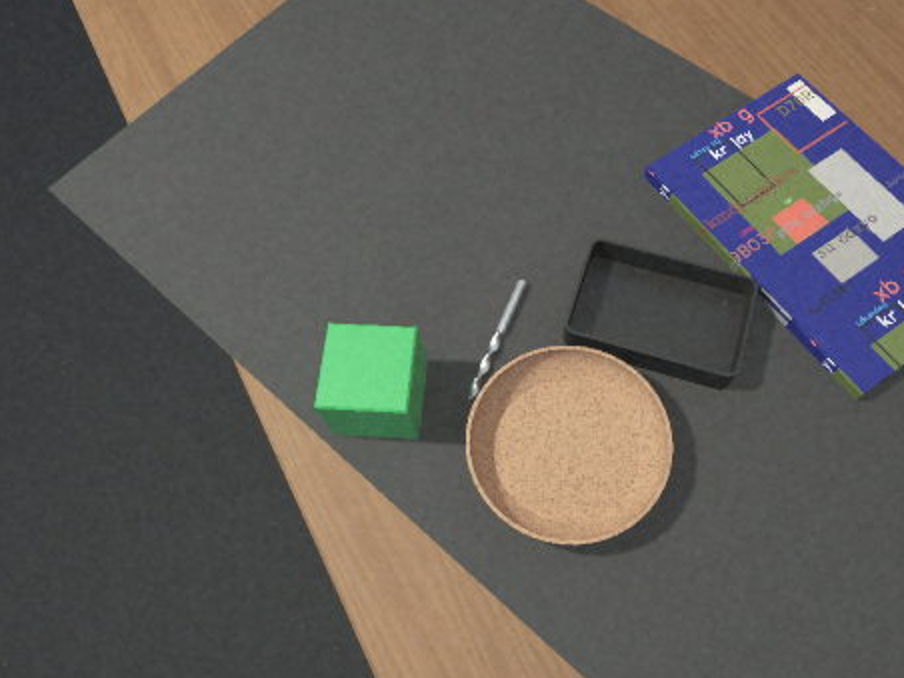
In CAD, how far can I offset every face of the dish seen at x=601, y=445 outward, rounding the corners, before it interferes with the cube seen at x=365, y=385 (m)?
0.026
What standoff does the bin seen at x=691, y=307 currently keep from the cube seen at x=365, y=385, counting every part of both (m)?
0.077
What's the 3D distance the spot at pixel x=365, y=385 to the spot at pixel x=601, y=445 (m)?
0.127
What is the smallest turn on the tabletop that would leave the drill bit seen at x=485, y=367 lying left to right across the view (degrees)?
66
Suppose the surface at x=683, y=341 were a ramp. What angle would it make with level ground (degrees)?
0
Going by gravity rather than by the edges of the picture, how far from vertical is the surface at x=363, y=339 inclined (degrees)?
90
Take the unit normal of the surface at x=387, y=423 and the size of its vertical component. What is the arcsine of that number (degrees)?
0
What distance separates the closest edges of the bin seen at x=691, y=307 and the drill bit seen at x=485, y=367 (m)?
0.029
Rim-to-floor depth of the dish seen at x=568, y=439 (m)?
0.017
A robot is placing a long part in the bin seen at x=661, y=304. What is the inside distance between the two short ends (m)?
0.090
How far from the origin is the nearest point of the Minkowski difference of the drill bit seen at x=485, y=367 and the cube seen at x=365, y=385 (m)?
0.024
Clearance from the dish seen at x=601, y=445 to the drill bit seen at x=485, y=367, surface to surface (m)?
0.009
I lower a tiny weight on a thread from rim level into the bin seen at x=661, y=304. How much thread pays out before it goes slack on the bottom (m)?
0.018
